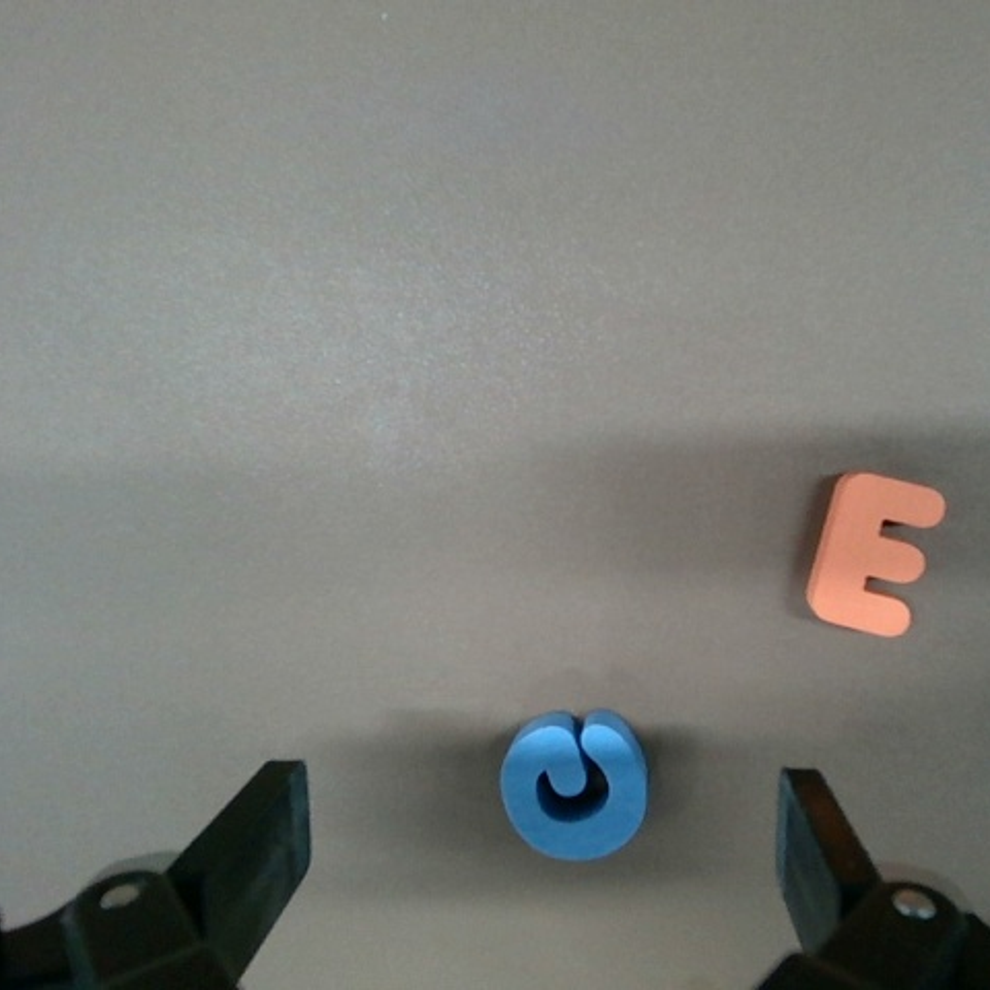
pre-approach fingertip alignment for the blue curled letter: Right by 0.6 cm, up by 0.2 cm.
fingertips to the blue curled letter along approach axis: 0.8 cm.
